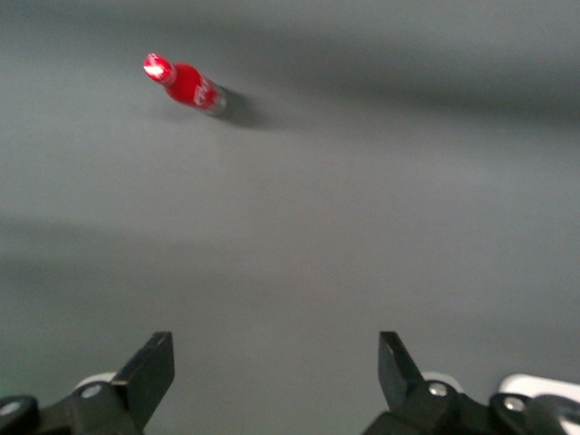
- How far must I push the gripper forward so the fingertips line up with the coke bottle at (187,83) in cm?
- 32.8 centimetres
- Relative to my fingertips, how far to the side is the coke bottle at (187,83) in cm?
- left: 13.2 centimetres
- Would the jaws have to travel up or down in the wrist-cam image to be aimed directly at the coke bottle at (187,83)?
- up
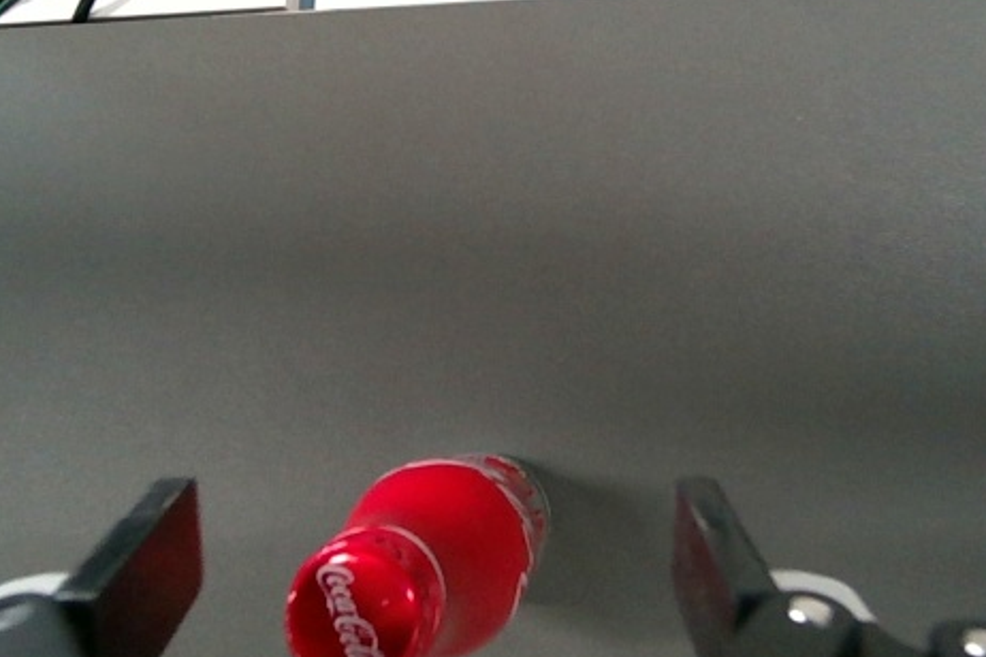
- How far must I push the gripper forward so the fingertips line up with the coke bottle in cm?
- 1.6 centimetres
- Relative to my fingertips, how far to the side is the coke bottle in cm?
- left: 0.2 centimetres
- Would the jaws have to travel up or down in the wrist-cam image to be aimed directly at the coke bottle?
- down
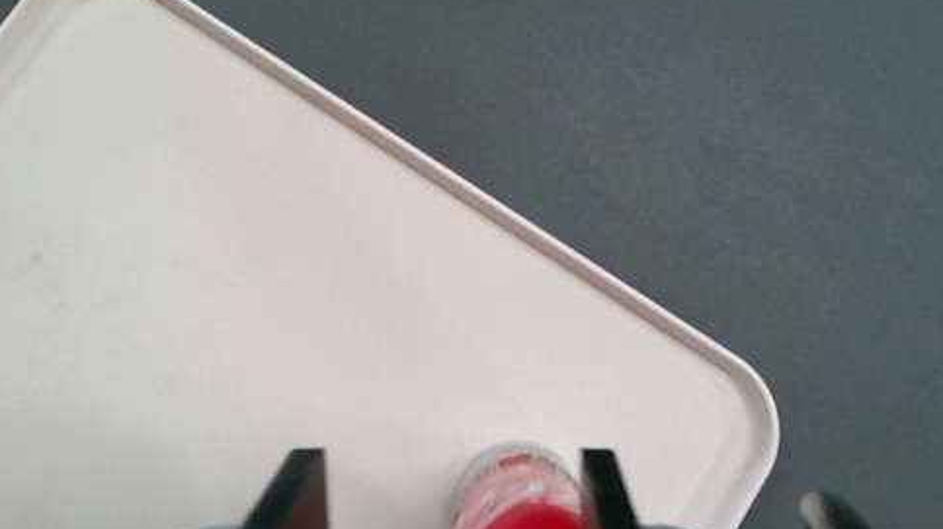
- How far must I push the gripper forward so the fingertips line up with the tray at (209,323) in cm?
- 14.8 centimetres
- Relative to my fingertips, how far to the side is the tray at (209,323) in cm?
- left: 10.4 centimetres
